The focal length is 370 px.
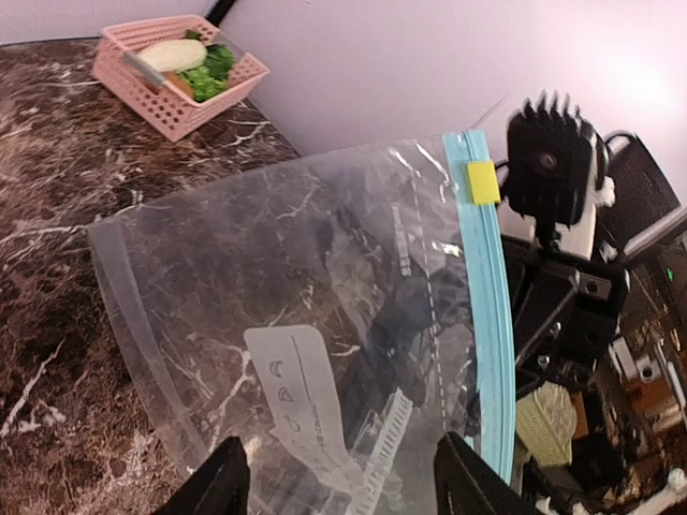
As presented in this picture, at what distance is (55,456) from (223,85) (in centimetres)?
59.9

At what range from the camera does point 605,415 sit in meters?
2.518

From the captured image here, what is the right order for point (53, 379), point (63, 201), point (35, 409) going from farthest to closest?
point (63, 201) > point (53, 379) > point (35, 409)

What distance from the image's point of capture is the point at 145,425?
272 millimetres

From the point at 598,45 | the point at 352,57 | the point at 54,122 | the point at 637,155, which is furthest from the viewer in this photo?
the point at 352,57

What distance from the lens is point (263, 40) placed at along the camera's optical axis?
28.65 inches

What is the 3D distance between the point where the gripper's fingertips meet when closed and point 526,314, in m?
0.098

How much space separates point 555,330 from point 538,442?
72.1cm

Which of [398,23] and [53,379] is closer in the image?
[53,379]

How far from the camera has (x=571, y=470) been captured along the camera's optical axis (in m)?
2.581

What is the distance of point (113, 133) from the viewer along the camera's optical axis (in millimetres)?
417

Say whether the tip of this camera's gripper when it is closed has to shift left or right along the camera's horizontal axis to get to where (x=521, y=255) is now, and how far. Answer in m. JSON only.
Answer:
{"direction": "right", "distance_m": 0.089}

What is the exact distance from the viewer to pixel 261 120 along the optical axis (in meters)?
0.699

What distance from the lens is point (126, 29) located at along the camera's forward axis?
42.9cm

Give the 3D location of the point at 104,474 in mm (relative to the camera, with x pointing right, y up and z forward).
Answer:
(-186, -175, 222)

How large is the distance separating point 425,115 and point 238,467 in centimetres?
70.6

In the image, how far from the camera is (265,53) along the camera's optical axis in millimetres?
739

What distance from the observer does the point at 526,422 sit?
2.104 ft

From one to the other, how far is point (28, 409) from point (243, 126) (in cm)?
57.4

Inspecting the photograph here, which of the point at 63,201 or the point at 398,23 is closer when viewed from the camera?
the point at 63,201

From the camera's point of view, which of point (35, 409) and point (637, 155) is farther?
point (35, 409)

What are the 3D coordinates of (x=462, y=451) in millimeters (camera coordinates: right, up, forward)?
(31, -47, 78)

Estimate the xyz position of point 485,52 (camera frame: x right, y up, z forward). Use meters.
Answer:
(0.282, 0.384, 0.572)

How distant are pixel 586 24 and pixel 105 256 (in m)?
0.825

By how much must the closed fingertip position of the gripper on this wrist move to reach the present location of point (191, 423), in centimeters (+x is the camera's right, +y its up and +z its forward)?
(-13.6, -10.0, 21.1)

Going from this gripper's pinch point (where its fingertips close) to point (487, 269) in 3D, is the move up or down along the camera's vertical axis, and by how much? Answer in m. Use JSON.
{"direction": "up", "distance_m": 0.050}

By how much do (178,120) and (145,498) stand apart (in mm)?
461
